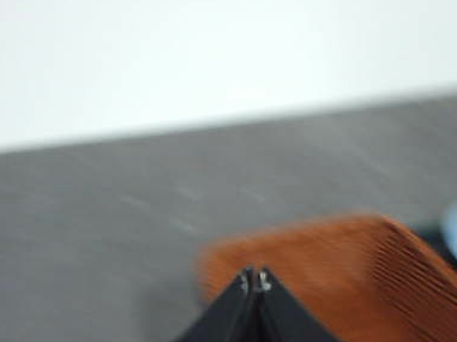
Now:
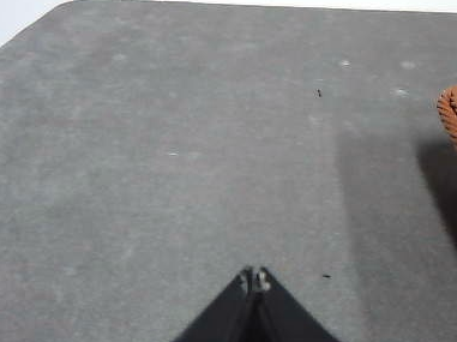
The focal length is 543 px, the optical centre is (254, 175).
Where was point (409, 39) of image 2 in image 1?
[187, 158]
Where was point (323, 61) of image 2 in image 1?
[113, 203]
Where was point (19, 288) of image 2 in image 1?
out of view
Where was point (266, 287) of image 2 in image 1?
on the gripper
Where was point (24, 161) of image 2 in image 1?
out of view
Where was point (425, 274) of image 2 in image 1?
out of view
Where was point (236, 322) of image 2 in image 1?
on the gripper
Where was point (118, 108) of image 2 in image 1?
out of view
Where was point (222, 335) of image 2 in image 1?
on the gripper
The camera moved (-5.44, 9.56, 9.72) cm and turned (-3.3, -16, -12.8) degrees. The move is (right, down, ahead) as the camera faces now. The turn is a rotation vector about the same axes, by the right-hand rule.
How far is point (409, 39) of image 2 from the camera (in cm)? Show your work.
Same point in image 1: (187, 158)
Lens distortion: small
Without the rotation = (187, 158) rotated by (3.3, 16, 12.8) degrees = (348, 129)
Shift in y = 129 − 39 = 90 px
Pixels from centre = 129 − 175 = -46 px
Depth = (focal length × move down − pixels from centre × move ahead) / shift = (543 × 9.56 − (-46) × 9.72) / 90 = (5191.08 − (-447.12)) / 90 = 5638.2 / 90 = 62.6 cm
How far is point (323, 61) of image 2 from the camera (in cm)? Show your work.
Same point in image 1: (113, 203)
Lens distortion: small
Without the rotation = (113, 203) rotated by (3.3, 16, 12.8) degrees = (267, 157)
Shift in y = 157 − 61 = 96 px
Pixels from centre = 157 − 175 = -18 px
Depth = (focal length × move down − pixels from centre × move ahead) / shift = (543 × 9.56 − (-18) × 9.72) / 96 = (5191.08 − (-174.96)) / 96 = 5366.04 / 96 = 55.9 cm
